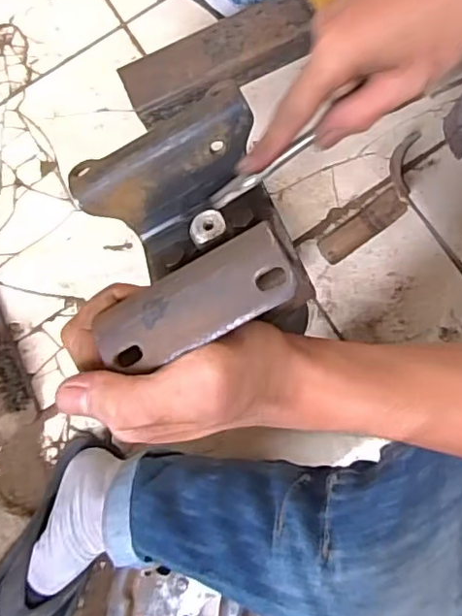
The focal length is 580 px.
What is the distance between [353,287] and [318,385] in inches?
20.42

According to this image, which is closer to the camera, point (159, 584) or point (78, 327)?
point (78, 327)

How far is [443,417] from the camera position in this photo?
0.259 meters

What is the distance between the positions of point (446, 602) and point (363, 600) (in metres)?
0.056

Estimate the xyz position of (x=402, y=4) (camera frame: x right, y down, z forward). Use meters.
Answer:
(0.080, -0.141, 0.246)

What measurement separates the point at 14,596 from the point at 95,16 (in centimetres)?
73.5

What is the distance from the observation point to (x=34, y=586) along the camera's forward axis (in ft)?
2.230

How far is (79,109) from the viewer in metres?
0.795

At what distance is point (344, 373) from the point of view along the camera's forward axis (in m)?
0.263

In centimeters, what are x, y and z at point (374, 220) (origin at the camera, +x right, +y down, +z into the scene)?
(18.9, -11.9, 75.3)

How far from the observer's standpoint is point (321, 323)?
760 millimetres

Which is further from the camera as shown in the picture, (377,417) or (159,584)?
(159,584)

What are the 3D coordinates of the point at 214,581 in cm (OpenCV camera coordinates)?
(-1.2, 21.8, 52.7)

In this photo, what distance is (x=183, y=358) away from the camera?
22.2cm

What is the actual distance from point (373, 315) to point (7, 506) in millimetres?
514

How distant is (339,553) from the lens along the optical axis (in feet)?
1.452

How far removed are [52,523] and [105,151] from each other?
1.516 ft

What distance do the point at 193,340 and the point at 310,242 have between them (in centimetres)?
56.0

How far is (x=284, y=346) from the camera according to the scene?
9.94 inches

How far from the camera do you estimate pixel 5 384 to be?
2.466 ft
